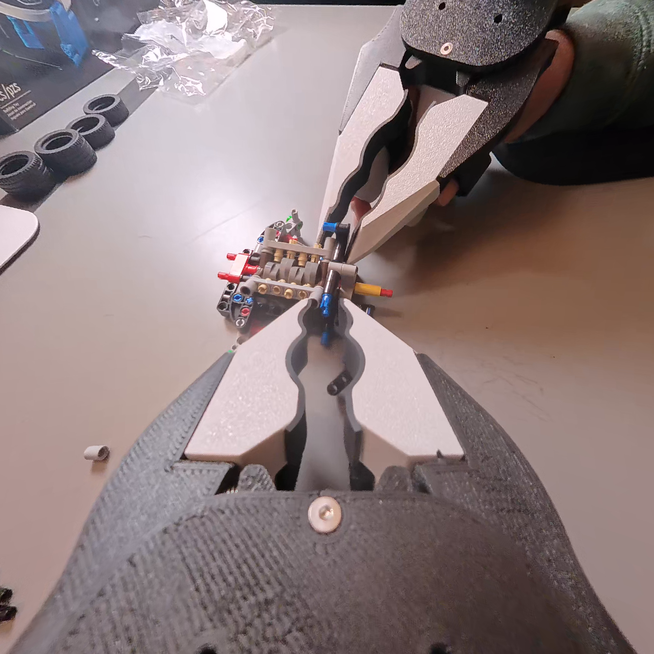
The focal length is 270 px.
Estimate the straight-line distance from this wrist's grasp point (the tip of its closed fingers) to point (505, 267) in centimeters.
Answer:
14.1

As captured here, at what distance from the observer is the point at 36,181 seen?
0.258 m

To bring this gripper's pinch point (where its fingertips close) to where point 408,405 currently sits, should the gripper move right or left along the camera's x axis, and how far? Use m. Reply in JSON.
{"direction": "right", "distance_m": 0.023}

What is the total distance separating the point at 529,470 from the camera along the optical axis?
6.1cm

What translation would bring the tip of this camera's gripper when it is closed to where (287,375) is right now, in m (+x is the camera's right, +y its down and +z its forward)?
(-0.012, 0.030, -0.067)

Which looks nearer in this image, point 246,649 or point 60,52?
point 246,649

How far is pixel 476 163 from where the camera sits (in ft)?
0.485

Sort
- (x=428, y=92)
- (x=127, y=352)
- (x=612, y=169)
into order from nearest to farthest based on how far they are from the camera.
(x=428, y=92), (x=127, y=352), (x=612, y=169)

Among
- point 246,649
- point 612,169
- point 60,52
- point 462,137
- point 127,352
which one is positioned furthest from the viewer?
point 60,52

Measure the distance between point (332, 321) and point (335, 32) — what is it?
1.577 feet

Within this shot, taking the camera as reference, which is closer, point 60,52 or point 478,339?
point 478,339

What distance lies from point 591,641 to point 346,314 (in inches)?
3.90

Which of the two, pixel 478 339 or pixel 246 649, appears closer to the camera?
pixel 246 649

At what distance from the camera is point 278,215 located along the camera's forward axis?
0.778 ft

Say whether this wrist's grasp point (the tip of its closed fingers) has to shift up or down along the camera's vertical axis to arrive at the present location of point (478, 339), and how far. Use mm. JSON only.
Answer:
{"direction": "down", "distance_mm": 23}

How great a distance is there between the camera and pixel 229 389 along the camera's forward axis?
8.1 cm

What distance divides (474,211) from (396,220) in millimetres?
113

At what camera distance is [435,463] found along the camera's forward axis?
63 mm

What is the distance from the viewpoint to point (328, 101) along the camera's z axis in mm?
314

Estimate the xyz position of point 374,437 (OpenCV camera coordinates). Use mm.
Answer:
(12, 27, 68)

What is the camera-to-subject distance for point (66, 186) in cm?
27.2

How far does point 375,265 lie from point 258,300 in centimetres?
9.2

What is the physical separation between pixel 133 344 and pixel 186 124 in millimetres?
272

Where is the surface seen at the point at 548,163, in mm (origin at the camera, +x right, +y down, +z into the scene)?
(183, -135, 227)

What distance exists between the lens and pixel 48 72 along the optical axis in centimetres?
33.0

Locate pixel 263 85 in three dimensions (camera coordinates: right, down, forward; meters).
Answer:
(-0.078, -0.299, 0.340)

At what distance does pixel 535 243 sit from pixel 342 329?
0.598ft
